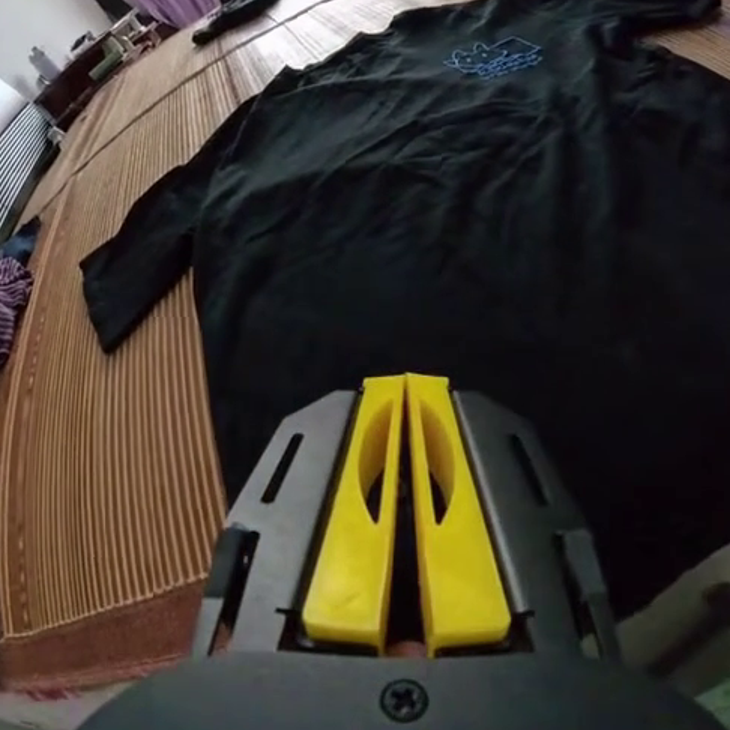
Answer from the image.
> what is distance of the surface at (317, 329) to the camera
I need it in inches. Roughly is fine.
15
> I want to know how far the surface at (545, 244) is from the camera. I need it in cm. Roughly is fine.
31
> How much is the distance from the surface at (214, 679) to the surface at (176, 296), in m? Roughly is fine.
0.50
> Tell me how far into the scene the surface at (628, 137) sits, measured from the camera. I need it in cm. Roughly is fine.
32
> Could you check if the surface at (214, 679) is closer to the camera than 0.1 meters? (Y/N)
Y.
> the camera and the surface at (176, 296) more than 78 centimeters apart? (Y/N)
N.
